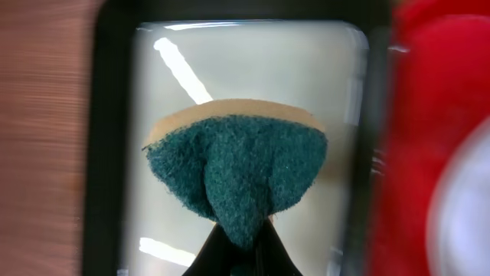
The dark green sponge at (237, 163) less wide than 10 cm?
yes
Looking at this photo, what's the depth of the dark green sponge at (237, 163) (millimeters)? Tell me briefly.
The distance from the camera to the dark green sponge at (237, 163) is 78 mm.
